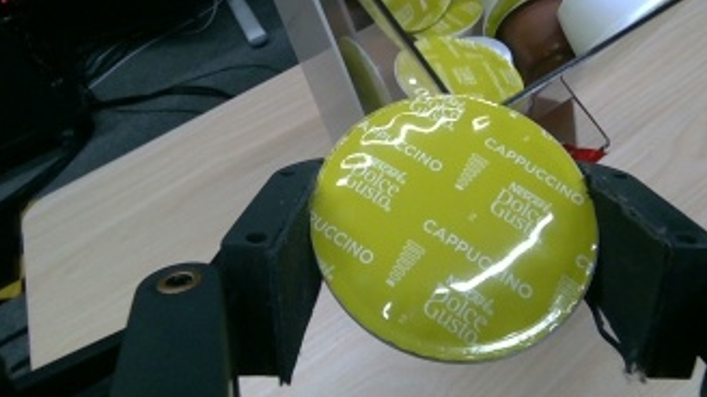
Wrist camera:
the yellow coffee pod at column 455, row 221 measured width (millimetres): 52
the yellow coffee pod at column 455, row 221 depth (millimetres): 83
